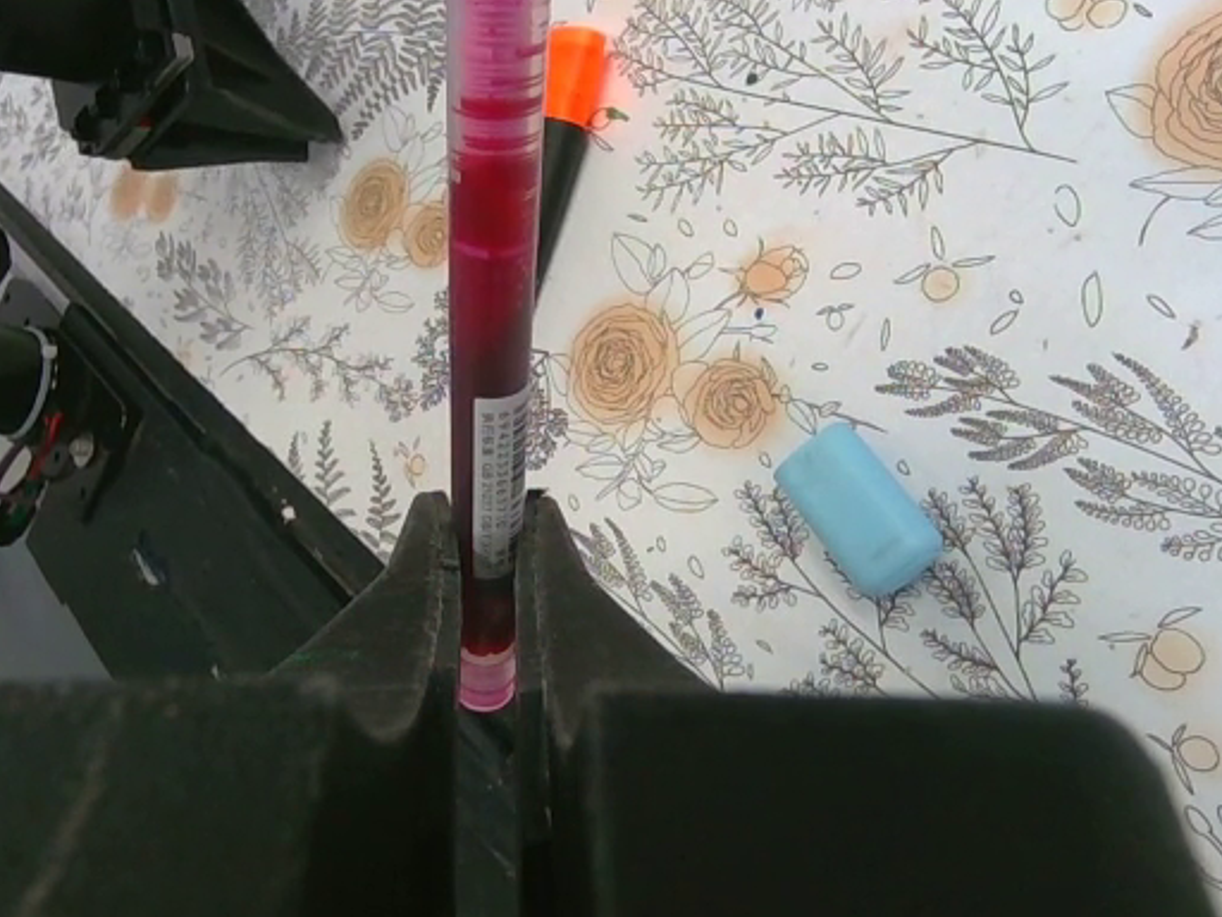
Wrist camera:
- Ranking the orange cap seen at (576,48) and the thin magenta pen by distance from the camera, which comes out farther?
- The orange cap.
